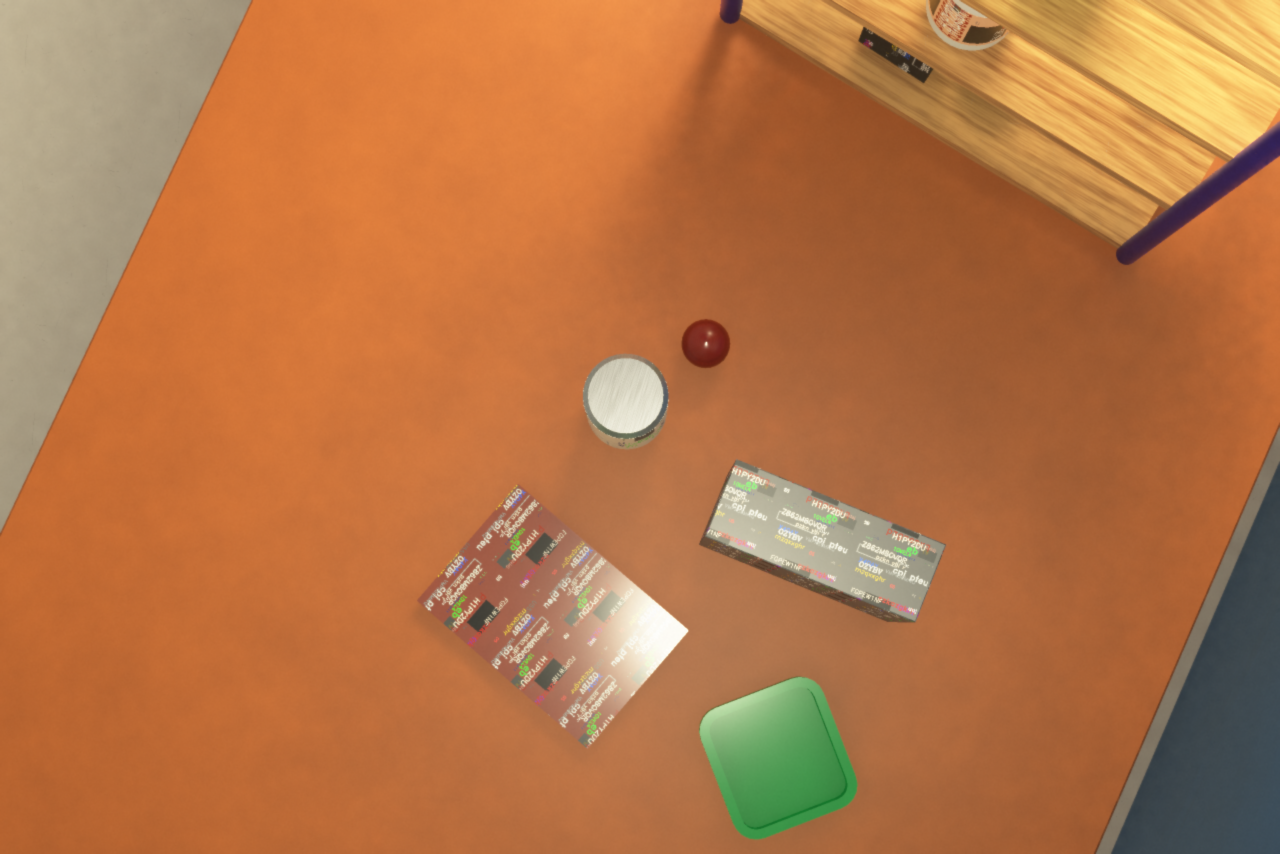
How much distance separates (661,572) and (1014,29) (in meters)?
0.571

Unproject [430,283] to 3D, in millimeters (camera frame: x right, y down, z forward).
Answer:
(-172, -118, 1971)

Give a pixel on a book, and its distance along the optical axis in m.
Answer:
[552, 615], 1.938 m

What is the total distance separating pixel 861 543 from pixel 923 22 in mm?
390

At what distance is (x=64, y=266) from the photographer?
2.661 meters

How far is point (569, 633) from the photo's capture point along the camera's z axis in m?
1.937

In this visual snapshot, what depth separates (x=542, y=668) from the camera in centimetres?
193.5

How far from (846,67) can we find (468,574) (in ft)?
1.699

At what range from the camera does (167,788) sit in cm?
193.8

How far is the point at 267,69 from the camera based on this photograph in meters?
1.985

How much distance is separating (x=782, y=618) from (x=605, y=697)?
15.8cm

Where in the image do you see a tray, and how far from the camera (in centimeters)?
[778, 757], 193.6 centimeters

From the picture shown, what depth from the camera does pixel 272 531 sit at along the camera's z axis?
6.412 ft

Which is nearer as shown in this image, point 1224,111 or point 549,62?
point 1224,111

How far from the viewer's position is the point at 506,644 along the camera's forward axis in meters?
1.936

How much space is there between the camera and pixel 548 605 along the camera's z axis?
193.9cm

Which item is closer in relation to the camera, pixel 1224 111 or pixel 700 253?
pixel 1224 111

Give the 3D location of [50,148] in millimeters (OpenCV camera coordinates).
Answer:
(-658, -311, 2672)
